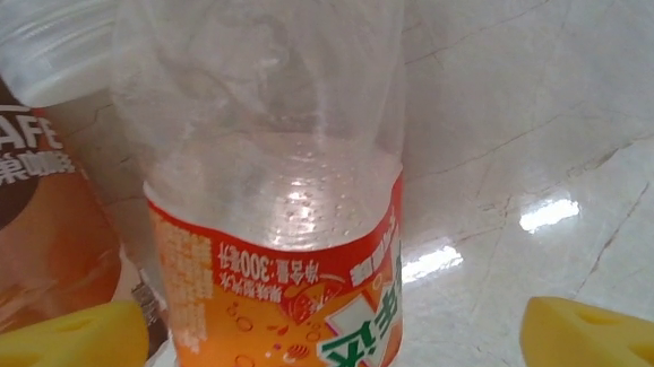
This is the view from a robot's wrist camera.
to get to the brown-labelled bottle located at (24, 210), which way does the gripper go and how far on each axis
(in m) A rough figure will do. Return JSON. Count right and up and forward as positive.
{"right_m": -0.07, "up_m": 0.02, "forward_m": 0.02}

How far do you have to raise or lower the gripper, in its own frame, to point straight at the orange-labelled bottle located at (280, 267) (m)? A rough figure will do. Return JSON. Positive means up.
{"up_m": 0.02}

How much do the fingers need to go left or right to get in line with the orange-labelled bottle located at (280, 267) (m)? A rough figure will do. Return JSON. Positive means right.
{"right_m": -0.01}

